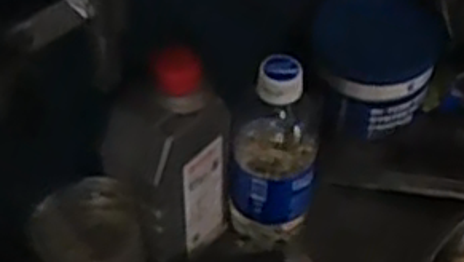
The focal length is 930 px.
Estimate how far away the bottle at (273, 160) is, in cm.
66.1
